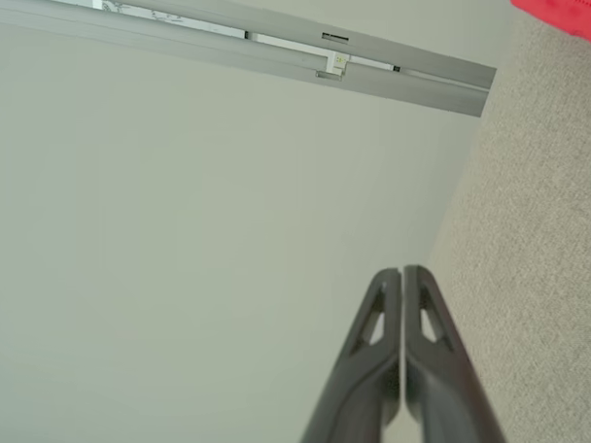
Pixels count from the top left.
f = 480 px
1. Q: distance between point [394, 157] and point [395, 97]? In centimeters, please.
9.4
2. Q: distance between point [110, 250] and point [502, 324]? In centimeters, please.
73.8
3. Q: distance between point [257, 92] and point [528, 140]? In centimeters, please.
49.3
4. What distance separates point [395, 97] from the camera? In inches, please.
27.3
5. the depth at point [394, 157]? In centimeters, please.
73.9
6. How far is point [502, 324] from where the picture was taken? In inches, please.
10.7
